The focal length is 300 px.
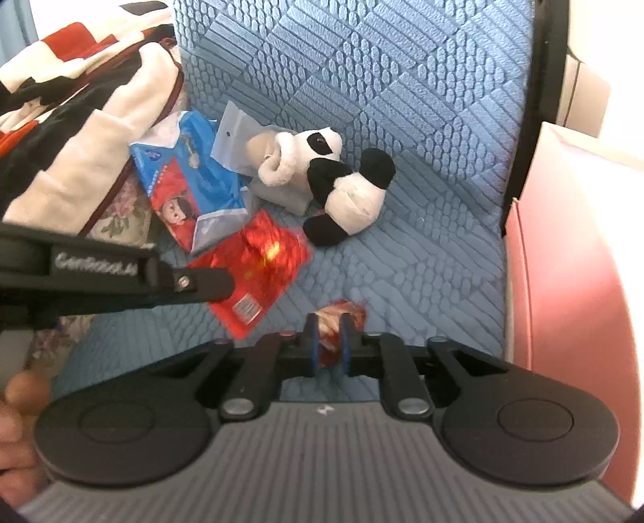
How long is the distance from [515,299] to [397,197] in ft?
0.502

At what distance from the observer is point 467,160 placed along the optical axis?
9.75 inches

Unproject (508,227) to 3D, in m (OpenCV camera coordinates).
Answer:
(0.178, -0.019, 0.250)

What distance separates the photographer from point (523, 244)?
209 mm

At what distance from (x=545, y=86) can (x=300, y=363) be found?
0.264 m

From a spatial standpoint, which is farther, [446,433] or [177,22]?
[177,22]

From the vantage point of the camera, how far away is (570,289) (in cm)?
12.2

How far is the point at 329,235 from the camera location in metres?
0.260

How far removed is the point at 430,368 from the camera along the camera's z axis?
79 millimetres

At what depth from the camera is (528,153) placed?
208 mm

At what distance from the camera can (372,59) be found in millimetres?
222

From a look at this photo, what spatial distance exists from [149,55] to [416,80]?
0.307 meters

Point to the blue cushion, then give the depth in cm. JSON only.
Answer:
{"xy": [423, 100], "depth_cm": 23.0}

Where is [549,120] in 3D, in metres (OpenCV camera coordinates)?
(0.189, -0.108, 0.181)

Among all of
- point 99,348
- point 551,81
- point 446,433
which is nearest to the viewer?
point 446,433

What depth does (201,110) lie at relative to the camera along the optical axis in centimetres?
29.6

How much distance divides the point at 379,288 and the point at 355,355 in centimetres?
14.6

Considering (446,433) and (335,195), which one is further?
(335,195)
